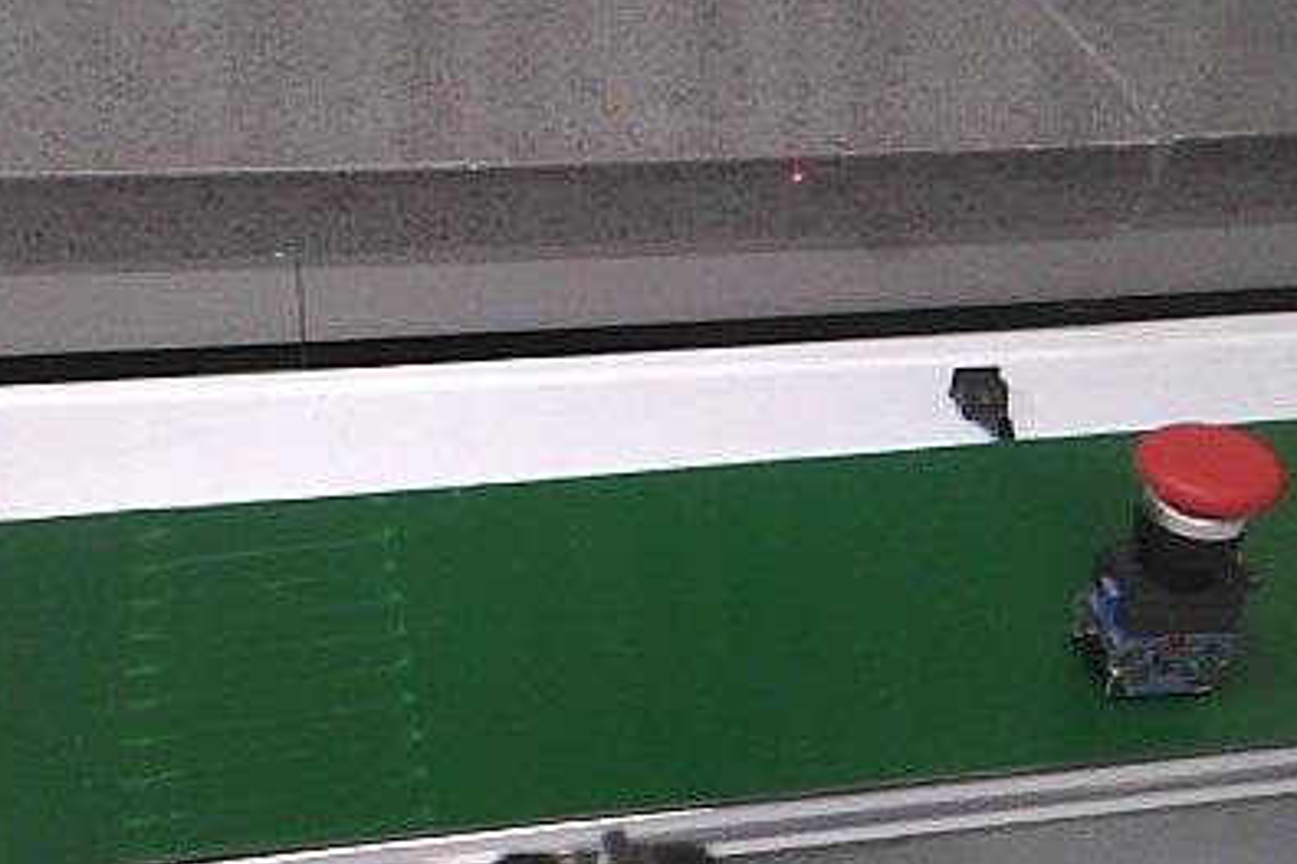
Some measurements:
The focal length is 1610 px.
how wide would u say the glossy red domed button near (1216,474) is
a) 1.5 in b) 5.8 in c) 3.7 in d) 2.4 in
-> a
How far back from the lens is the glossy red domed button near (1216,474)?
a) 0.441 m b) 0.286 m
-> a
